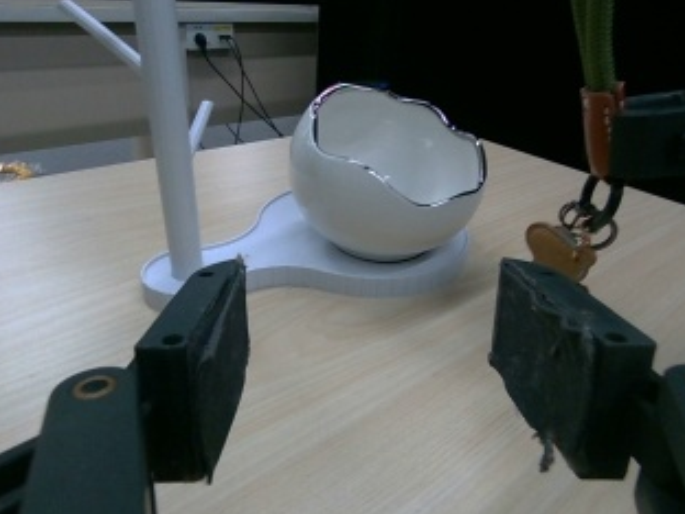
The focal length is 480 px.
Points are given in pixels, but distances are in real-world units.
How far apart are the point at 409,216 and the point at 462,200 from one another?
0.037 m

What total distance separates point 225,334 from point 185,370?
0.015 metres

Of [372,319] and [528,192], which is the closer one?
[372,319]

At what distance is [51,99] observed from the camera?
1423 mm

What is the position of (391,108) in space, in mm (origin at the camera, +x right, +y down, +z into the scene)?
(37, -113, 364)

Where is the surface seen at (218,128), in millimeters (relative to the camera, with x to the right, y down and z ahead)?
(-466, -482, 1782)

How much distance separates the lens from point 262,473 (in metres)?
0.201

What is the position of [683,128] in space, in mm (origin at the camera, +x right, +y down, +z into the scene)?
(119, -45, 167)

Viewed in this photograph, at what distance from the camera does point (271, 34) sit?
1.734 m

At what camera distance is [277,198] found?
418 mm

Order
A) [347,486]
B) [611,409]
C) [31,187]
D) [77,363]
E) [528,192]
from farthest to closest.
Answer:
1. [528,192]
2. [31,187]
3. [77,363]
4. [347,486]
5. [611,409]

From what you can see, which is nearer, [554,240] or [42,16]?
[554,240]

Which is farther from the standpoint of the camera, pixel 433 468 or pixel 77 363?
pixel 77 363

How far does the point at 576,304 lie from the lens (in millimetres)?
79

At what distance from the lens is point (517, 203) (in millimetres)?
480

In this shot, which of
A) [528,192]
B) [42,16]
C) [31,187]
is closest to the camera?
[31,187]

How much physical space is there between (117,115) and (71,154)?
202 mm

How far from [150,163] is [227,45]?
50.91 inches

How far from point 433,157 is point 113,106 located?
149.0cm

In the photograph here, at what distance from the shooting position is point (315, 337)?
11.04 inches

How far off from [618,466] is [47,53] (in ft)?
5.526

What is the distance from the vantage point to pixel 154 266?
309 millimetres

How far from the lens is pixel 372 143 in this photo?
37.6 centimetres
